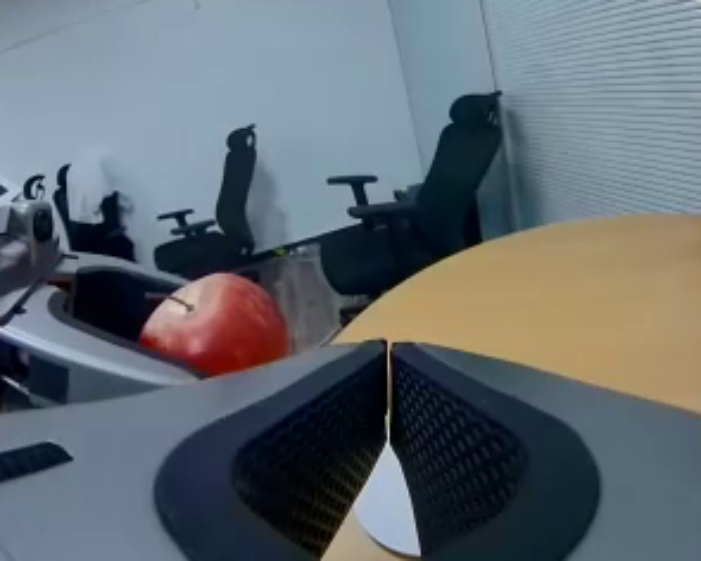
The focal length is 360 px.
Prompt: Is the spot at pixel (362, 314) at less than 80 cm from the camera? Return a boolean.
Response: True

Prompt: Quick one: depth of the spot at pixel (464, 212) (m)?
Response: Around 1.346 m.

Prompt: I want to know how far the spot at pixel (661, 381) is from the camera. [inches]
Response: Depth: 13.2 in.

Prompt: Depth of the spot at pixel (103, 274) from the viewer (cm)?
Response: It's roughly 20.1 cm from the lens.

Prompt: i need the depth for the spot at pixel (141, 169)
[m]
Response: 2.350 m, roughly.

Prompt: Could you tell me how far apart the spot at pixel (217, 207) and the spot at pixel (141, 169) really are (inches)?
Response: I'd say 27.3 in.

